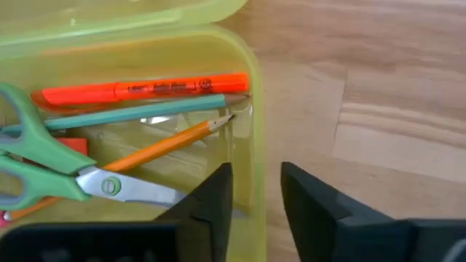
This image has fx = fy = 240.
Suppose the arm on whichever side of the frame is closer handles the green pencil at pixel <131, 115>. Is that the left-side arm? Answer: yes
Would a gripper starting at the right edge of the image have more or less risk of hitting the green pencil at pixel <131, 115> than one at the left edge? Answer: less
